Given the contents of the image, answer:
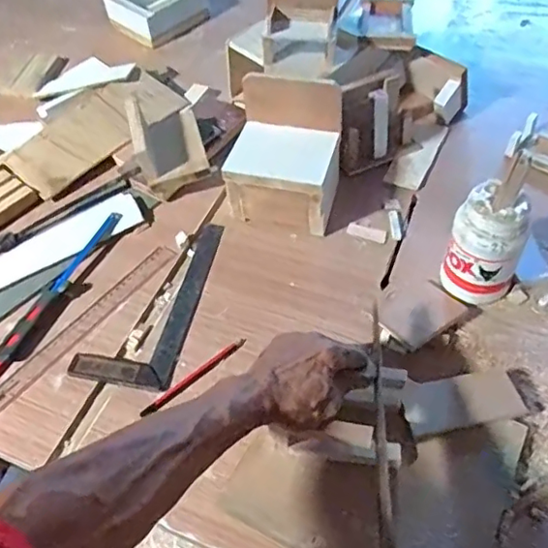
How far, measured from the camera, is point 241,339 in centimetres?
66.4

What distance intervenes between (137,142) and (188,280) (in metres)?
0.193

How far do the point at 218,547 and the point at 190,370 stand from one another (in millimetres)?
187

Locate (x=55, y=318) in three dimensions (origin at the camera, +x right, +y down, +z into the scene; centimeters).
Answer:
(-26.6, 5.4, 69.8)

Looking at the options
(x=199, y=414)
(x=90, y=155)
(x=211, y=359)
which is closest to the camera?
(x=199, y=414)

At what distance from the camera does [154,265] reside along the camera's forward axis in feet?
2.432

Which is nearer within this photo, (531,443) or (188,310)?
(531,443)

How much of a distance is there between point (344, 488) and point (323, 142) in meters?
0.420

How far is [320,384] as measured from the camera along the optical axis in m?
0.489

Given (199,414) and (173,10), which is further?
(173,10)

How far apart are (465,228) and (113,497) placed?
44.0 centimetres

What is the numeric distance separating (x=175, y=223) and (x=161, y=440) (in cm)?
42.9

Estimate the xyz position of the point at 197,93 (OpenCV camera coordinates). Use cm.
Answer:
(-12.7, -29.8, 94.6)

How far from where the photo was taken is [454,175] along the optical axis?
80.4 centimetres

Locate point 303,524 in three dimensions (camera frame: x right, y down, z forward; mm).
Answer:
(27, 228, 523)

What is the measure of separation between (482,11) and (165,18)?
0.596 m

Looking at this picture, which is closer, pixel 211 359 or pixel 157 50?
pixel 211 359

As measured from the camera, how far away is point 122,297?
716mm

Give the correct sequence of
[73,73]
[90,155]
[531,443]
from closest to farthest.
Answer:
[531,443] < [90,155] < [73,73]

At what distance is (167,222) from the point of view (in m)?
0.782

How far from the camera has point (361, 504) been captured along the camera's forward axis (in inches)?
20.61

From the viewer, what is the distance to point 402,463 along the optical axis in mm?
543

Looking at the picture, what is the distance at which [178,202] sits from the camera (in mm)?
800
